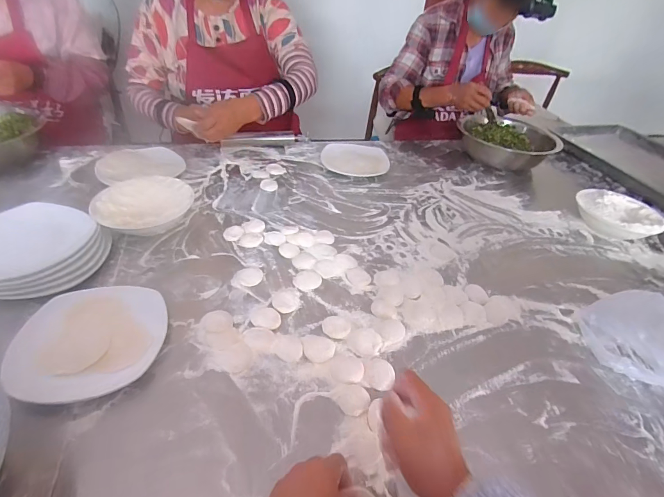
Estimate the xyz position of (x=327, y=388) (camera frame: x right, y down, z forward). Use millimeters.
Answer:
(-5, 181, 472)

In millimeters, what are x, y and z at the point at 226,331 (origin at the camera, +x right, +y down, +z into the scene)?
(-150, 118, 522)

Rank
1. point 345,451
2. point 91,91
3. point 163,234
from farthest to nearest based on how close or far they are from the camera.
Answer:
point 91,91 > point 163,234 > point 345,451

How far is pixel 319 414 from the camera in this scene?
17.58 inches

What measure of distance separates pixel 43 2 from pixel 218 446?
116.1 centimetres

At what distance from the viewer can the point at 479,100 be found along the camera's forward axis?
1.00 m

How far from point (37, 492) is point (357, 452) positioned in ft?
1.07

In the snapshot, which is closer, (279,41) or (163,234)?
(163,234)

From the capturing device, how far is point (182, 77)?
990 millimetres

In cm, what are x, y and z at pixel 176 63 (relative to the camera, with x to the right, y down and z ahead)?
(-41.5, -49.4, 97.7)

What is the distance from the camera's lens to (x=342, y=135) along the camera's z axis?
2.18 metres

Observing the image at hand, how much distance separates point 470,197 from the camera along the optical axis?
2.885ft

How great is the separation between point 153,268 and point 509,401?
575 millimetres

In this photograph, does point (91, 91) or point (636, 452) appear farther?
point (91, 91)

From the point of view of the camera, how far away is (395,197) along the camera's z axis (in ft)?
2.80

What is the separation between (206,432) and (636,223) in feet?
2.78

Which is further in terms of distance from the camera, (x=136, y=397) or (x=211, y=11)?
(x=211, y=11)

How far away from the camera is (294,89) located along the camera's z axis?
90.3cm

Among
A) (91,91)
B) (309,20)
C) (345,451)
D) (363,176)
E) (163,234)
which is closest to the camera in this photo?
(345,451)

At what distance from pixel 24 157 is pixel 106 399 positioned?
2.280ft

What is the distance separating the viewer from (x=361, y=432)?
43.1cm

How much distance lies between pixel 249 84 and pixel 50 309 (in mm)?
763

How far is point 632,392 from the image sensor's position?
50.1cm
